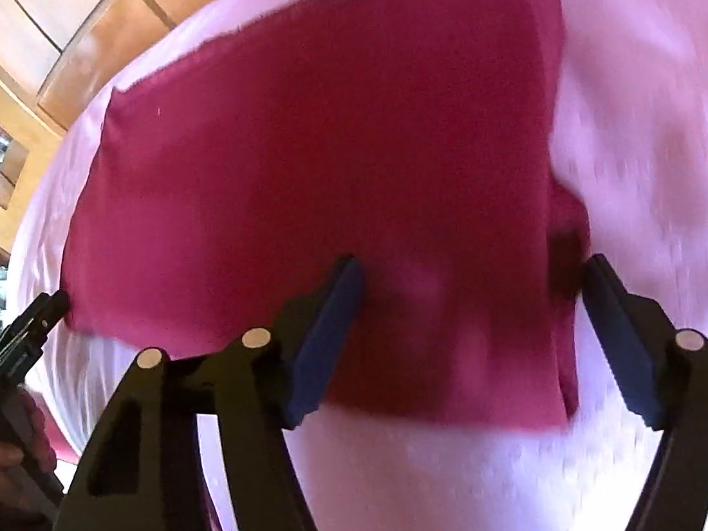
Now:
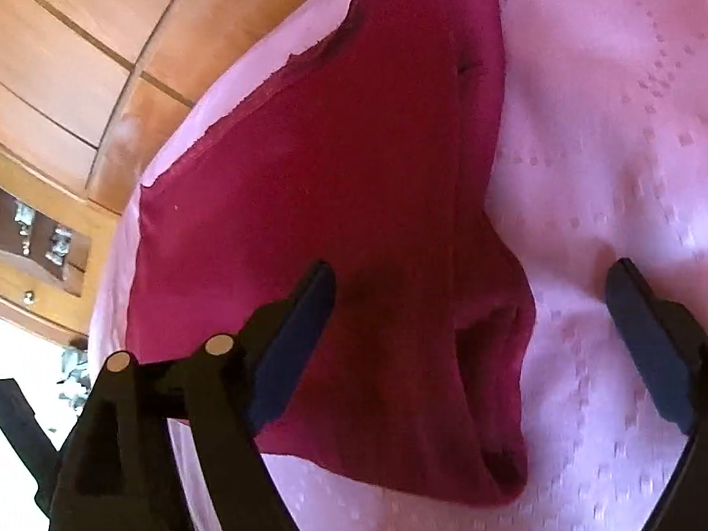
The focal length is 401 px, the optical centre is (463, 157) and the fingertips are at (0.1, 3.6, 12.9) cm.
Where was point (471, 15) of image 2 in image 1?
out of view
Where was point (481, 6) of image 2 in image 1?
out of view
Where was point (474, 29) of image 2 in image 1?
[540, 3]
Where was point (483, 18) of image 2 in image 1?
out of view
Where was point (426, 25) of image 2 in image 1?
out of view
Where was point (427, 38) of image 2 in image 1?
out of view
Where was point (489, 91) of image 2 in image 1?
[554, 50]
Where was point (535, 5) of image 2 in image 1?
out of view
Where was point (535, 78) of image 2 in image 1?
[591, 53]
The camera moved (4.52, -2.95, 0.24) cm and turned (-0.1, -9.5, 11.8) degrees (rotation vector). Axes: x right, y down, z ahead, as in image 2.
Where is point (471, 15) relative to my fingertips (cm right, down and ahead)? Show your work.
Same point in image 1: out of view, so can't triangulate
Depth ≈ 17.6 cm
Right of the camera ≈ 0.4 cm
Down from the camera ≈ -6.5 cm
Offset = (right, down, depth) - fingertips = (0.4, -6.5, 17.6) - (0.1, 3.6, 12.9) = (0.3, -10.1, 4.7) cm
Between the fingers? no
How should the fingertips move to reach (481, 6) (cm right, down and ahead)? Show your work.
Same point in image 1: out of view, so can't triangulate
Depth ≈ 17.7 cm
Right of the camera ≈ 0.8 cm
Down from the camera ≈ -7.0 cm
Offset = (right, down, depth) - fingertips = (0.8, -7.0, 17.7) - (0.1, 3.6, 12.9) = (0.7, -10.6, 4.8) cm
Between the fingers? no
